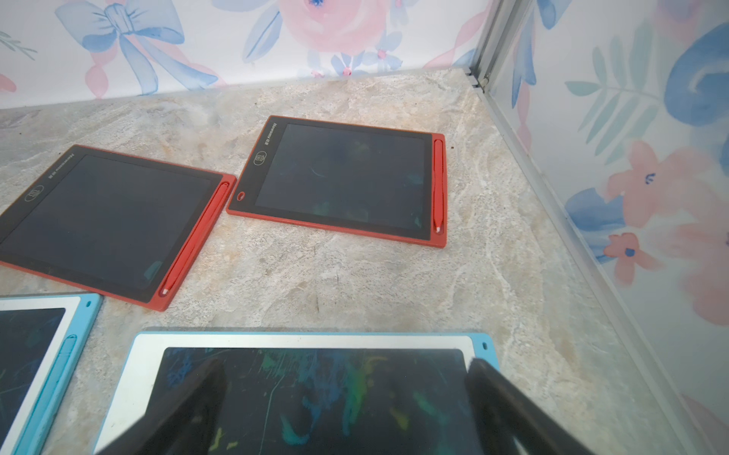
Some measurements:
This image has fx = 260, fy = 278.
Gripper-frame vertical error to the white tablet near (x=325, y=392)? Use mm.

You'd move 103 mm down.

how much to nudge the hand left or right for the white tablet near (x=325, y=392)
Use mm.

Approximately 21 mm left.

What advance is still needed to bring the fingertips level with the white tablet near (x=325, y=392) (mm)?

58 mm or so.

